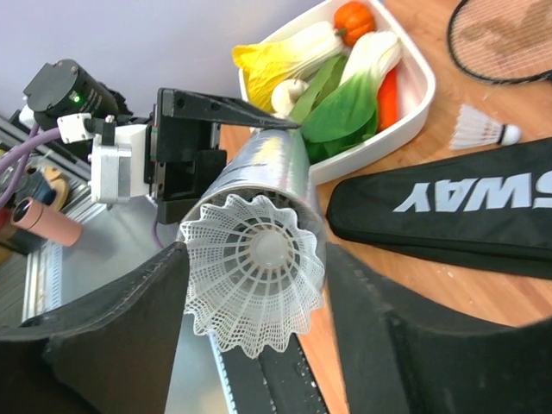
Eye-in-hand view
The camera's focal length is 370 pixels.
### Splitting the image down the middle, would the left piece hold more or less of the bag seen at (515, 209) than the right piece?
Less

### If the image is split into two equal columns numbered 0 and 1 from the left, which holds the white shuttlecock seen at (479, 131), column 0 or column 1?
Column 1

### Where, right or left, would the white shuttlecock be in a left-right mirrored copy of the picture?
Left

